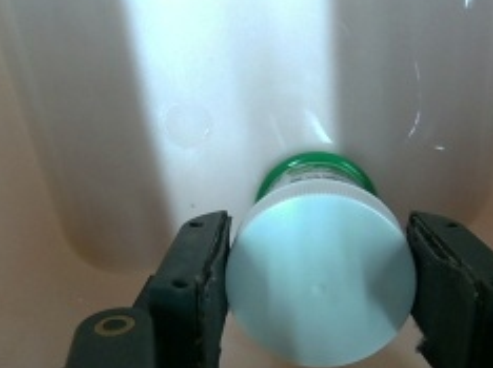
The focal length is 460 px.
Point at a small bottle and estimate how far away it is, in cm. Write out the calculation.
Location: (321, 282)
Edges: (243, 221), (412, 308)
Span in the image = sqrt((412 - 243)^2 + (308 - 221)^2) = 190 px
True span ≈ 3.7 cm
Distance from the camera = focal length * true span / span in the image = 460 * 3.7 / 190 = 9.0 cm
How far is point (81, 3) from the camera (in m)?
0.12
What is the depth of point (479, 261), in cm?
7.8
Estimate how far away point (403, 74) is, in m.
0.13
